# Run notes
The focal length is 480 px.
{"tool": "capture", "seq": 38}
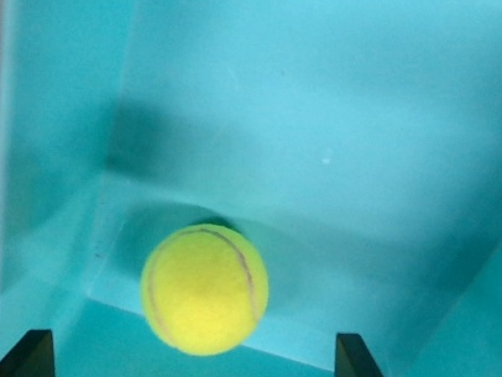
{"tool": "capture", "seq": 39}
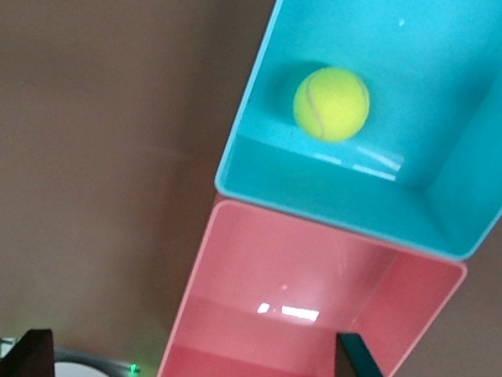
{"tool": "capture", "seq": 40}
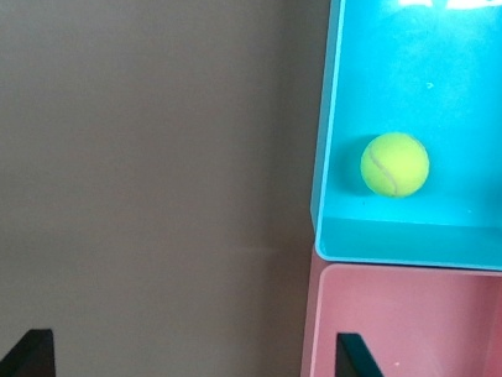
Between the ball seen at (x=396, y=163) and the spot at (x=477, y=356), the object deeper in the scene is the spot at (x=477, y=356).
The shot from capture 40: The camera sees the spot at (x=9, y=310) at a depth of 0.56 m.
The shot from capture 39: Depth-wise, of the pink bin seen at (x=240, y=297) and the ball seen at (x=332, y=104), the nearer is the ball.
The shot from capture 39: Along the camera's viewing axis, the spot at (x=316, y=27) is 0.42 m out.
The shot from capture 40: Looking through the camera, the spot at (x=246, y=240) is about 0.54 m away.
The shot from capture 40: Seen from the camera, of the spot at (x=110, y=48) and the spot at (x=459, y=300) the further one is the spot at (x=459, y=300).
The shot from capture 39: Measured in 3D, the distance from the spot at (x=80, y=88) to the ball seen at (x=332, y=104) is 0.24 m.
